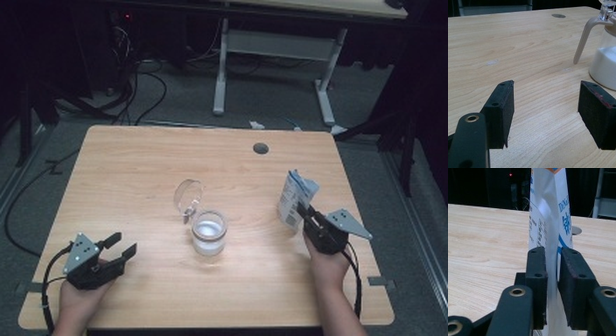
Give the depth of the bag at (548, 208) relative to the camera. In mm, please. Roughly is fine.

approximately 103 millimeters

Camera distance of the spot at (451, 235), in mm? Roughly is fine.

approximately 391 millimeters

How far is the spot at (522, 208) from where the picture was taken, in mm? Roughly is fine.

approximately 1903 millimeters

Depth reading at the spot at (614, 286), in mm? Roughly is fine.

approximately 230 millimeters

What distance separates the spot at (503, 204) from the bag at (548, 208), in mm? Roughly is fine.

approximately 1494 millimeters

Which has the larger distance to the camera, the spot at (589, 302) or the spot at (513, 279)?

the spot at (513, 279)

